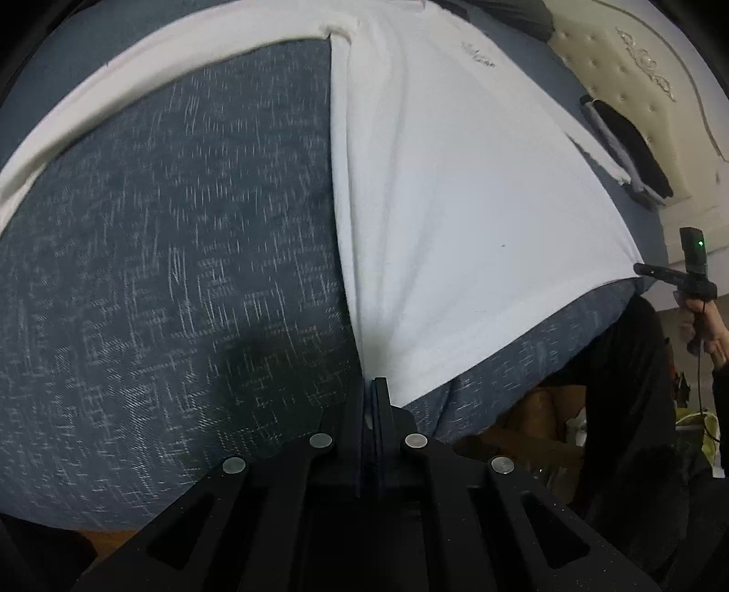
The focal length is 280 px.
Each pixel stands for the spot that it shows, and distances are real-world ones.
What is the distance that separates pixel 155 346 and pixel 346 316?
10.6 centimetres

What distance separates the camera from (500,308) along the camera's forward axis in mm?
191

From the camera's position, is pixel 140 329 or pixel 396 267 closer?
pixel 140 329

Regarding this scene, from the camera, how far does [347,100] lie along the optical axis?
0.594 ft

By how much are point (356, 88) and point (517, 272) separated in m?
0.209

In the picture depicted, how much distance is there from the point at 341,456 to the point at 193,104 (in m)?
0.241

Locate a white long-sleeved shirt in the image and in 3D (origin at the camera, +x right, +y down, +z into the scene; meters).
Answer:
(456,191), at (0.072, -0.092, 0.197)

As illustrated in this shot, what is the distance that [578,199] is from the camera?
0.283m

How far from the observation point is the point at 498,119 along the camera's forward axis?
25.2 cm

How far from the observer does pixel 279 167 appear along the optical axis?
6.17 inches

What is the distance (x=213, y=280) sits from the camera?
13.2cm

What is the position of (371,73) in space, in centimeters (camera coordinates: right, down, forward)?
(0.8, -22.5, 19.8)

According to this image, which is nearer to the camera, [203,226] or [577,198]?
[203,226]

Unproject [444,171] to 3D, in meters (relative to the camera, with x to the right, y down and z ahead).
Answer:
(0.065, -0.110, 0.198)

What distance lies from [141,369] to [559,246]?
1.177 feet

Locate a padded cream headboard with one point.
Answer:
(638, 91)

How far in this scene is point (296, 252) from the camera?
0.150 meters

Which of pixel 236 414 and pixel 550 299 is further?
pixel 550 299

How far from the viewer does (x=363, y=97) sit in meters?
0.188
